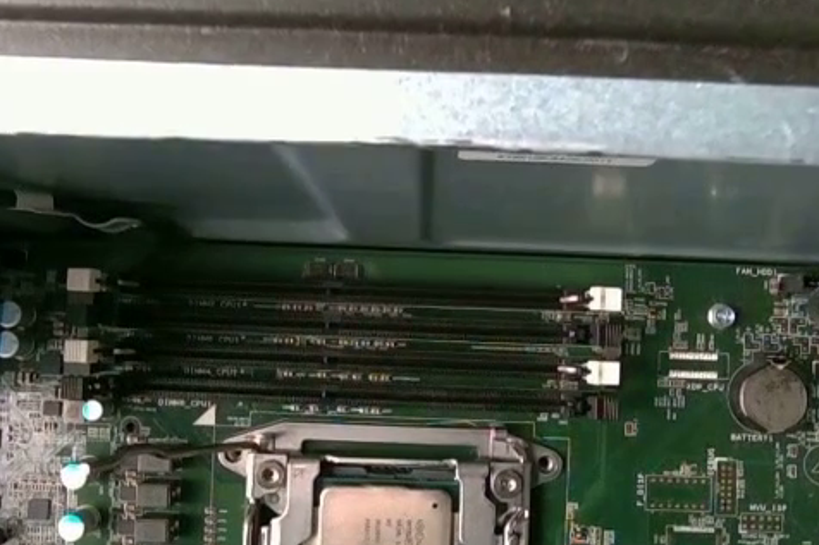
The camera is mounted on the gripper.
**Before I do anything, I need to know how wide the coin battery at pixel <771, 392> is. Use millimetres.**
around 23 mm

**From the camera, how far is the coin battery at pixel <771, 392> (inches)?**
around 7.9 in

